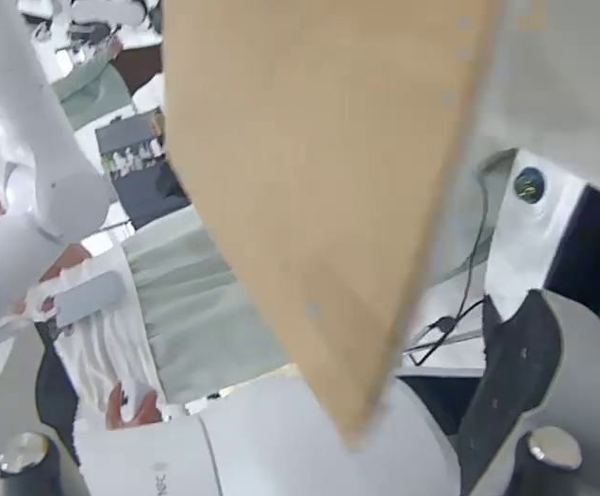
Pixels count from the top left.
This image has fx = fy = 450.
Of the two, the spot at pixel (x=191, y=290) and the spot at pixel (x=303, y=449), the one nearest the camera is the spot at pixel (x=303, y=449).
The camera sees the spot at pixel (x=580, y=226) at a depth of 0.569 m.
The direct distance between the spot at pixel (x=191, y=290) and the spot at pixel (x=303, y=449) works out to 0.522 m.
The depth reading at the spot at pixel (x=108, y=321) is 0.777 m.
